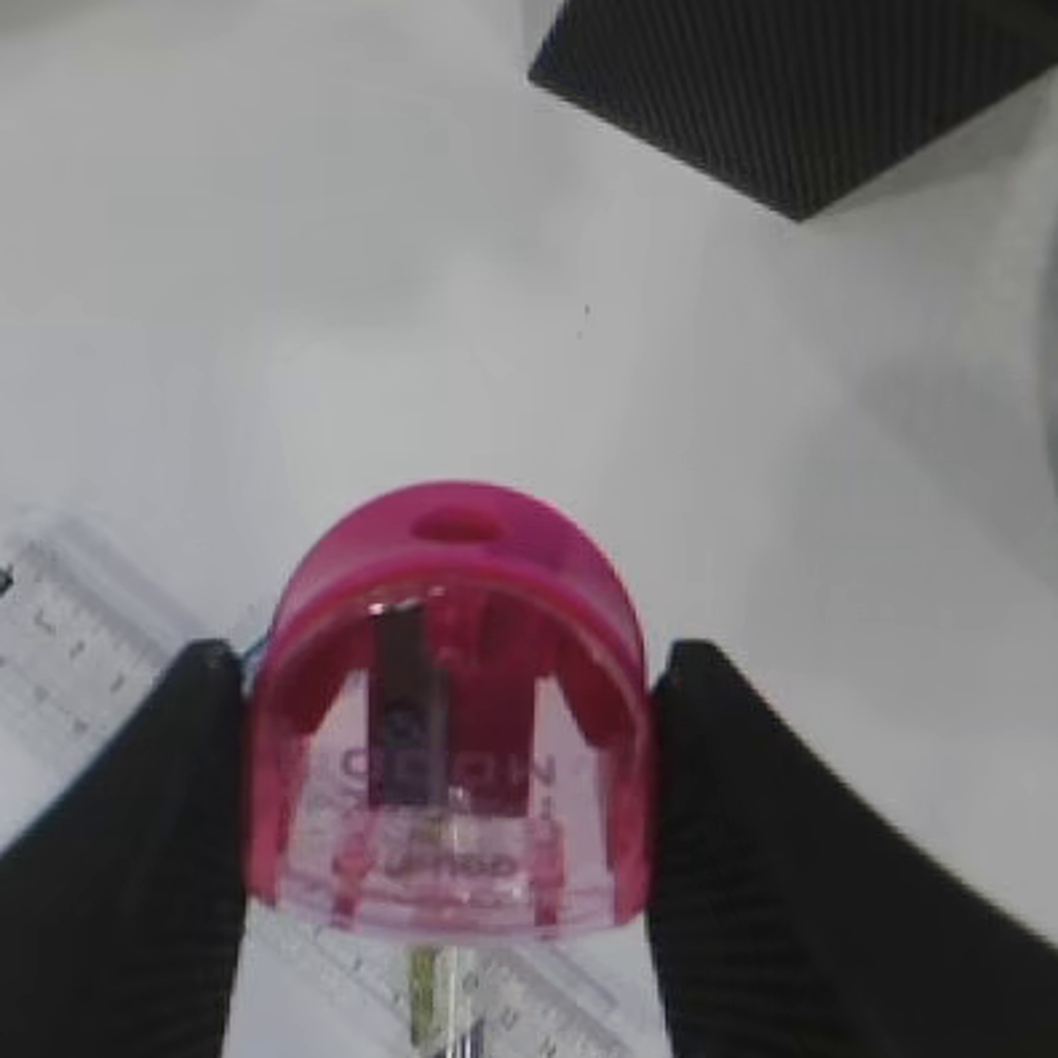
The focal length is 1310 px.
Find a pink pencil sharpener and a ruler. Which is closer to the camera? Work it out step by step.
Pink pencil sharpener: at (452, 786), depth ~ 11.3 cm
Ruler: at (54, 634), depth ~ 26.6 cm
Comparison: 11.3 < 26.6
Closer to the camera: pink pencil sharpener
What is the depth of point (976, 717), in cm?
29.2
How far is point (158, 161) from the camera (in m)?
0.280
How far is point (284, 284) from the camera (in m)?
0.281
